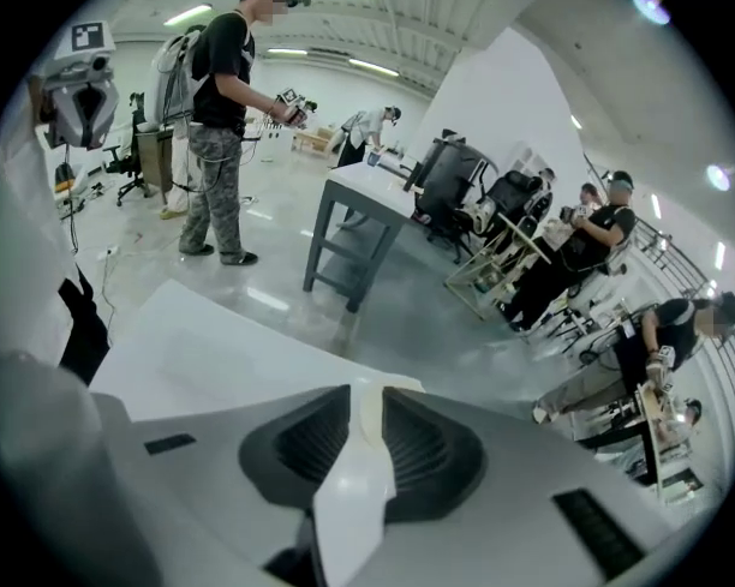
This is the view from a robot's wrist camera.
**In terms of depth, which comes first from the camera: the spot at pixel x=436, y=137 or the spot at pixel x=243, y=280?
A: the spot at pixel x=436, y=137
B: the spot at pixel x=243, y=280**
B

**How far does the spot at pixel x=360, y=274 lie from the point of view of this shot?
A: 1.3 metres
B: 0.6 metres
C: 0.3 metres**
A

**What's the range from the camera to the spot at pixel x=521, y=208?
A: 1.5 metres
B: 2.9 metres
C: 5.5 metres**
A

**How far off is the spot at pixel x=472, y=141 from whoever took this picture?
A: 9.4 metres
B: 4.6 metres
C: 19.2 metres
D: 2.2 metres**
D

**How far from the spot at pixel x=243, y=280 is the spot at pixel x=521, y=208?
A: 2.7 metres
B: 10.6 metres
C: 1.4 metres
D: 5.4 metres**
A

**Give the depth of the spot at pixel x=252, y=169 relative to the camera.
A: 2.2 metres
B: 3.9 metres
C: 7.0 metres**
A

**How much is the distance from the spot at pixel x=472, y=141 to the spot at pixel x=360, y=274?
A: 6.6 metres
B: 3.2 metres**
B

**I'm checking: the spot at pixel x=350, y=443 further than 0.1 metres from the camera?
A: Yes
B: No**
A

